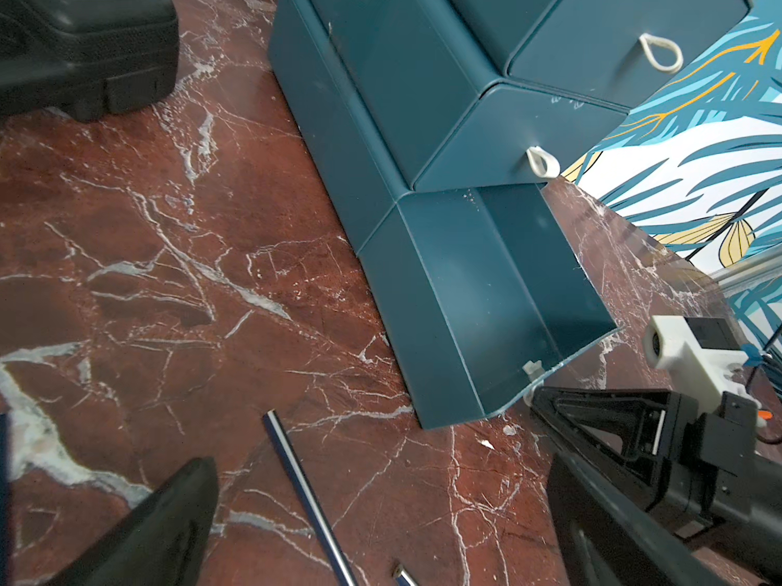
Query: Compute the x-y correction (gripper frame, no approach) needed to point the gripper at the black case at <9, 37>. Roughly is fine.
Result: Left by 19 cm, up by 11 cm.
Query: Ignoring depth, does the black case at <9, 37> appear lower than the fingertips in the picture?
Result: No.
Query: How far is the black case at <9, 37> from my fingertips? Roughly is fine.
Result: 26 cm.
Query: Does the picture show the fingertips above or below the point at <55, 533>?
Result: Above.
